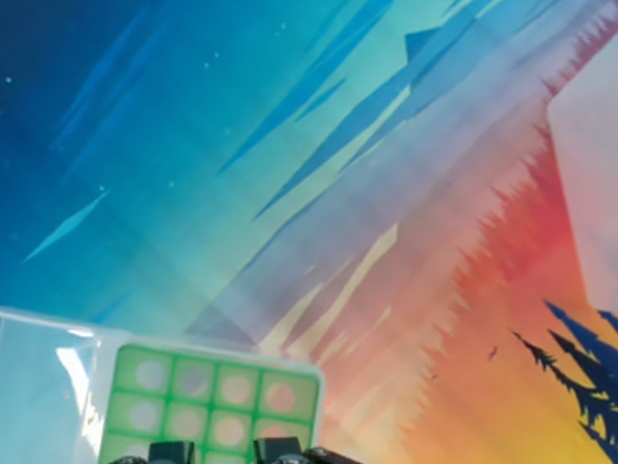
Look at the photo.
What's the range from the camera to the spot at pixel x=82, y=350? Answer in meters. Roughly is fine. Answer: Roughly 0.43 m
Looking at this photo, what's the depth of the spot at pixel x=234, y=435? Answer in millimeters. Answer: Roughly 297 mm
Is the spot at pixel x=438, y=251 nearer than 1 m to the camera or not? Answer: Yes
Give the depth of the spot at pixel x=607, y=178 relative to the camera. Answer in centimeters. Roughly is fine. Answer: Roughly 37 cm
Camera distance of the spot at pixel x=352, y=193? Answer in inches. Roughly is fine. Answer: Roughly 17 in
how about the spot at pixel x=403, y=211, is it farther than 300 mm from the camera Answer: Yes
